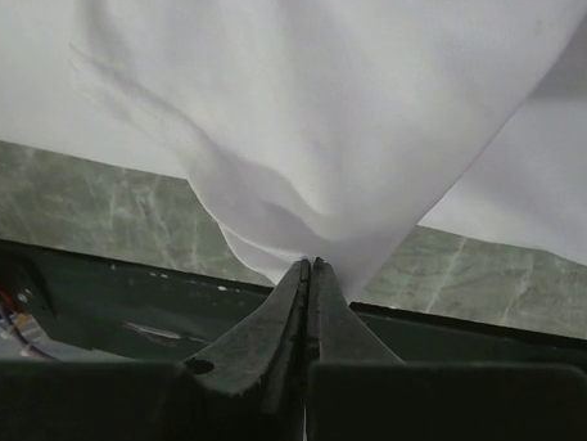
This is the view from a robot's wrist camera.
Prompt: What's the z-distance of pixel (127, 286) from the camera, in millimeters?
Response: 414 millimetres

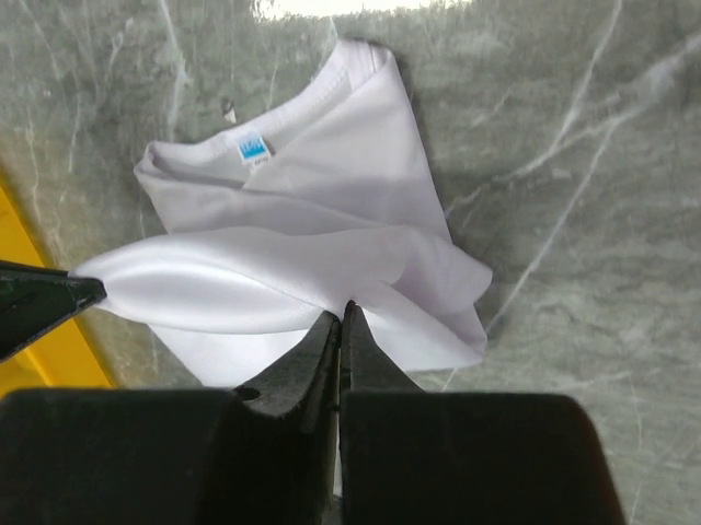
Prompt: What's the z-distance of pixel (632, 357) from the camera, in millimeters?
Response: 254 millimetres

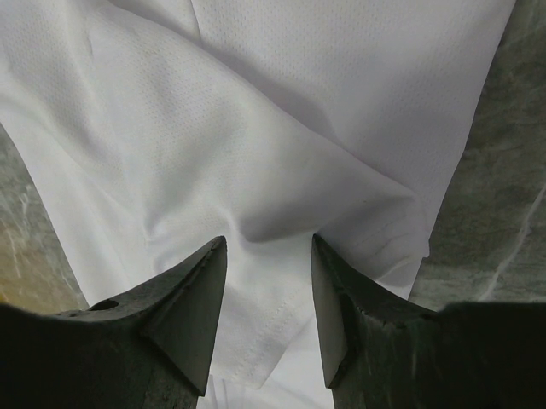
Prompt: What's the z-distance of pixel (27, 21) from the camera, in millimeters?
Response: 127 millimetres

